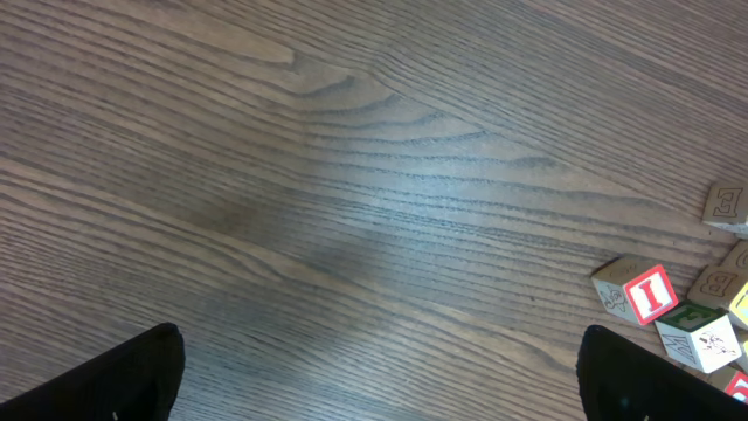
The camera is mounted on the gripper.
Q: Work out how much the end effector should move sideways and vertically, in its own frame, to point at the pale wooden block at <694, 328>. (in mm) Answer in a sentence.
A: To line the gripper up with the pale wooden block at <694, 328> in its own frame, it should move 209 mm right and 104 mm down.
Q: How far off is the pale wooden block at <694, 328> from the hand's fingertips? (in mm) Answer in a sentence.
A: The distance separating the pale wooden block at <694, 328> from the fingertips is 260 mm.
